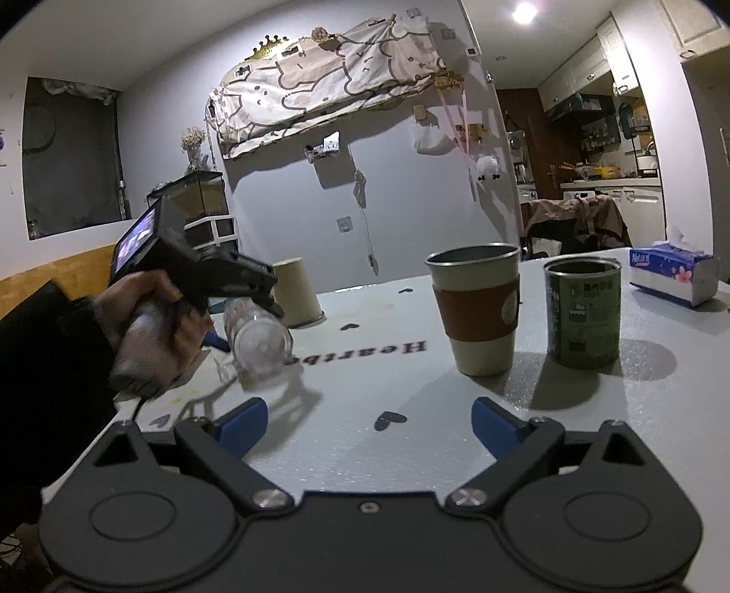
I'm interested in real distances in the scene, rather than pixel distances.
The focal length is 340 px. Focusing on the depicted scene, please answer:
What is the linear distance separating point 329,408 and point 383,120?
1.153 m

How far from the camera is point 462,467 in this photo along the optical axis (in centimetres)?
18.3

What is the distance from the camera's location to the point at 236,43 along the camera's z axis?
1043 millimetres

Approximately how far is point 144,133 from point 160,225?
159.8cm

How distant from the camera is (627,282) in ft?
1.295

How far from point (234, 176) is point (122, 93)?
1.014m

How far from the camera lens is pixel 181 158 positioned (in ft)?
4.098

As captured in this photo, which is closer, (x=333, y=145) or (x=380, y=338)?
(x=380, y=338)

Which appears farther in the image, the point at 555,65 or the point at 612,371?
the point at 555,65

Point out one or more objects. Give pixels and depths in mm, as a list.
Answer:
- sleeved cup [477, 310]: 254 mm
- mug [258, 339]: 316 mm

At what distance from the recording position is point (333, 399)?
0.971 ft

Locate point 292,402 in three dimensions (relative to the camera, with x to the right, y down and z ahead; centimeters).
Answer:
(-7.5, 8.0, 30.4)

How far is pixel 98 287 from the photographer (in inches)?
42.56

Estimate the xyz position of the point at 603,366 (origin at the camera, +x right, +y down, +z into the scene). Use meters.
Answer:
(0.194, 0.043, 0.235)

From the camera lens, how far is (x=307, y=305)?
1.789ft

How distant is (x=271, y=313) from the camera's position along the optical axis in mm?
328

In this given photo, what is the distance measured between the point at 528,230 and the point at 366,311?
91.4cm

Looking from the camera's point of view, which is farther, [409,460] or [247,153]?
[247,153]
